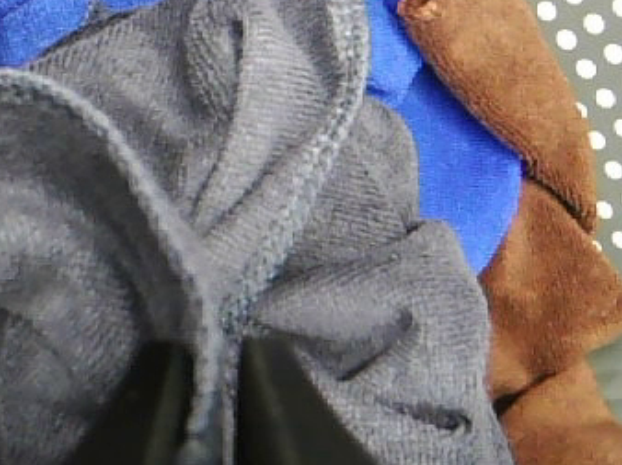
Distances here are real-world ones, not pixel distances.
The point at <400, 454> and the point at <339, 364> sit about 2 centimetres from each other.
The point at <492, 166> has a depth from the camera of 27 centimetres.
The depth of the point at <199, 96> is 18 centimetres.
